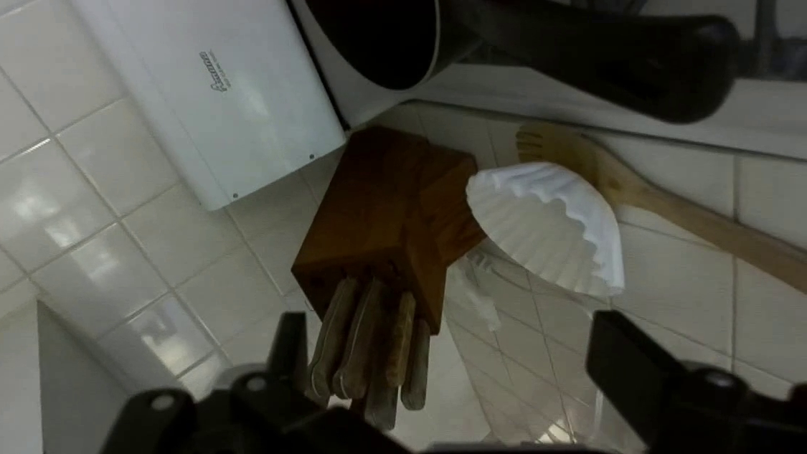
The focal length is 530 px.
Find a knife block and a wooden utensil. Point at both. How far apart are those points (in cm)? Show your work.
Knife block: at (394, 228), depth ≈ 49.0 cm
Wooden utensil: at (553, 144), depth ≈ 42.4 cm
Gap across the image ≈ 13.8 cm
Depth gap = 49.0 − 42.4 = 6.6 cm
Total distance = √(gap across the image² + depth gap²) = √(13.8² + 6.6²) = 15.3 cm
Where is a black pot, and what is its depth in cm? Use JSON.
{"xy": [394, 33], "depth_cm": 40.6}
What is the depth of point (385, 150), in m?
0.626
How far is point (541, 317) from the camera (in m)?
0.628
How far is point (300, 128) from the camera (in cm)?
54.9
